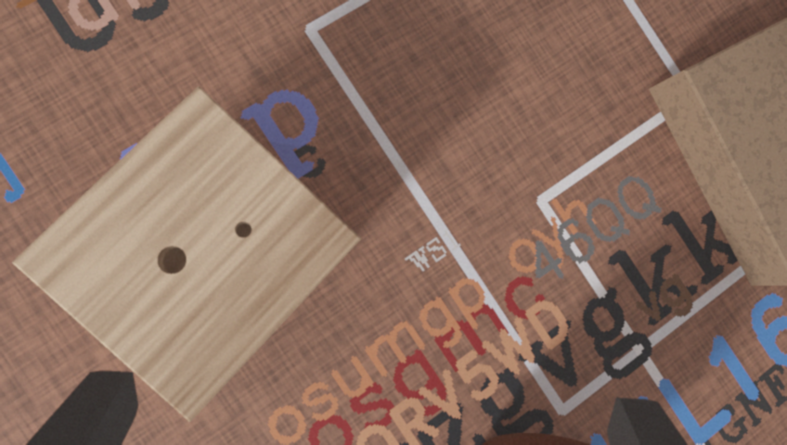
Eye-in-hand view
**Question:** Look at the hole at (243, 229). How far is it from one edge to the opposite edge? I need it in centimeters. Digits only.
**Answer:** 0.4

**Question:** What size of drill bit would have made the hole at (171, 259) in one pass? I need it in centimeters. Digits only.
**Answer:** 0.7

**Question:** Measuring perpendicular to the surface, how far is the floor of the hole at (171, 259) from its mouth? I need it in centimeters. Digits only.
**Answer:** 0.8

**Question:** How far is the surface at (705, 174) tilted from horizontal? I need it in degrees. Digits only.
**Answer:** 90

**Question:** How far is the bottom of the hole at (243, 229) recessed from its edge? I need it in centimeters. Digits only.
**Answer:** 0.5

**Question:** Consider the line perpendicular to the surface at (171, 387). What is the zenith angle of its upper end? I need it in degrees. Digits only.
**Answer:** 0

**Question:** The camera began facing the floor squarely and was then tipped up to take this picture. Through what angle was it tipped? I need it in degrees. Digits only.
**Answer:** 11

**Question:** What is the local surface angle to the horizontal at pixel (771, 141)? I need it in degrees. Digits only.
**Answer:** 0

